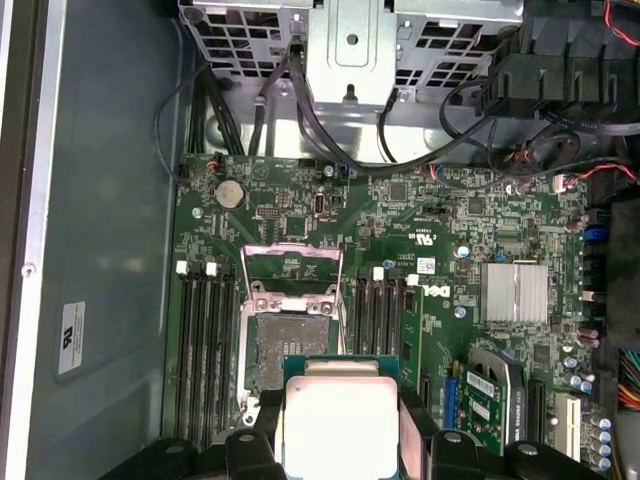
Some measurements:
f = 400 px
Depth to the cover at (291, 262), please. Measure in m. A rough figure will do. 0.29 m
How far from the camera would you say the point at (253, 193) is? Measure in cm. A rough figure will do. 29 cm
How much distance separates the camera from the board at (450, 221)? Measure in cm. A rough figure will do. 29 cm
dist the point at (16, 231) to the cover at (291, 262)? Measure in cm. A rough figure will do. 17 cm
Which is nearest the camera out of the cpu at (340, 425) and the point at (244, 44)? The cpu at (340, 425)
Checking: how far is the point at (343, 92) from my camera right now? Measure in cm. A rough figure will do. 21 cm
